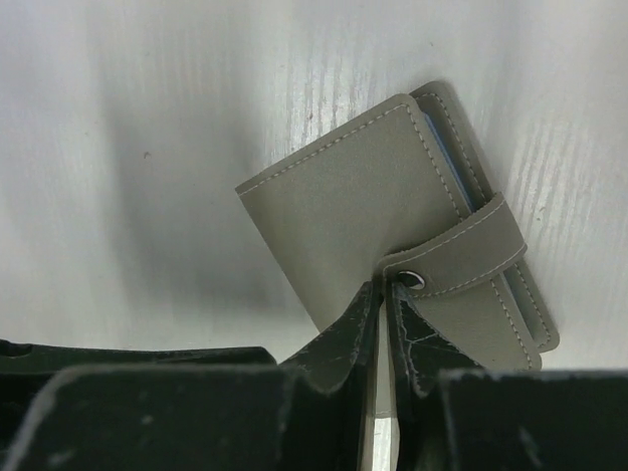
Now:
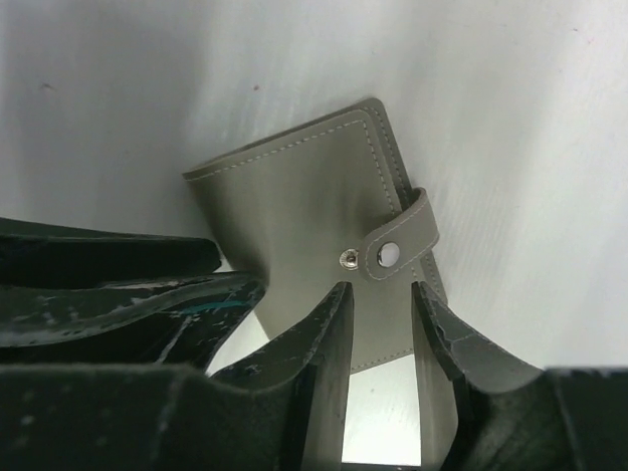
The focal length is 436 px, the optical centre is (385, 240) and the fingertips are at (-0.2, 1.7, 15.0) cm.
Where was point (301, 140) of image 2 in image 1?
[340, 137]
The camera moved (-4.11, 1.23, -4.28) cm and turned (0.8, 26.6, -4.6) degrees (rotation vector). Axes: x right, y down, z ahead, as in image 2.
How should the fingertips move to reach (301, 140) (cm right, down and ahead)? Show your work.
Match in image 1: (340, 137)
Lens distortion: small
With the camera's turn undone = (340, 137) rotated by (-0.8, -26.6, 4.6) degrees = (119, 113)
Parallax in x = 119 - 301 = -182 px
Pixels from centre = 119 - 385 = -266 px
Depth = (focal length · move right - pixels from centre · move ahead) / parallax = (436 · (-4.11) - (-266) · (-4.28)) / (-182) = (-1791.96 - 1138.48) / (-182) = -2930.44 / (-182) = 16.1 cm
Right of the camera = (x - centre x) · depth / focal length = (301 - 385) · 16.1 / 436 = -3.1 cm
Down from the camera = (y - centre y) · depth / focal length = (140 - 240) · 16.1 / 436 = -3.7 cm
Offset = (right, down, depth) - fingertips = (-3.1, -3.7, 16.1) - (-0.2, 1.7, 15.0) = (-2.9, -5.4, 1.1) cm
Between the fingers? no
